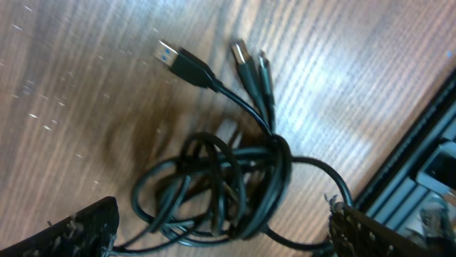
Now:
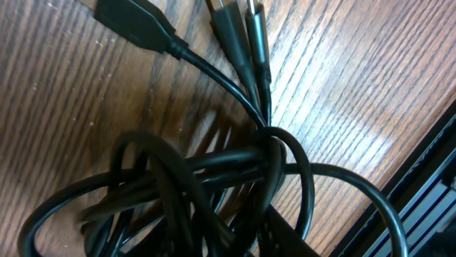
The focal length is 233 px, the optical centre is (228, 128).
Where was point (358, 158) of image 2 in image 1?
[343, 158]
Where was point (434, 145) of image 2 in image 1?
[405, 149]
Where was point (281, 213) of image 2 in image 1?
[284, 198]
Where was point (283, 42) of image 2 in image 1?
[282, 78]
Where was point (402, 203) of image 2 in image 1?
[380, 194]
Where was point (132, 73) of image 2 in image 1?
[186, 100]
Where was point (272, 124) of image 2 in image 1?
[276, 132]
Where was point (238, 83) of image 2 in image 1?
[253, 105]
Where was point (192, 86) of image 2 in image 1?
[222, 107]
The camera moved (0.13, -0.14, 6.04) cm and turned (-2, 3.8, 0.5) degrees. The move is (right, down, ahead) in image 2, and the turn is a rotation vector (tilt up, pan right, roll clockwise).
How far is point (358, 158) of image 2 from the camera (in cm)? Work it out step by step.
Match in image 1: (343, 158)
Lens distortion: small
Corrected for the turn = (343, 158) rotated by (2, -3.8, -0.5) degrees = (324, 148)
Parallax in x = 324 - 358 = -34 px
Pixels from centre = 324 - 228 = 96 px
Depth = (focal length * move right - pixels from centre * move ahead) / parallax = (233 * 0.13 - 96 * 6.04) / (-34) = (30.29 - 579.84) / (-34) = -549.55 / (-34) = 16.2 cm
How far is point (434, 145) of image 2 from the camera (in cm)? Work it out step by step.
Match in image 1: (405, 149)
Lens distortion: small
Corrected for the turn = (405, 149) rotated by (2, -3.8, -0.5) degrees = (382, 139)
Parallax in x = 382 - 434 = -52 px
Pixels from centre = 382 - 228 = 154 px
Depth = (focal length * move right - pixels from centre * move ahead) / parallax = (233 * 0.13 - 154 * 6.04) / (-52) = (30.29 - 930.16) / (-52) = -899.87 / (-52) = 17.3 cm
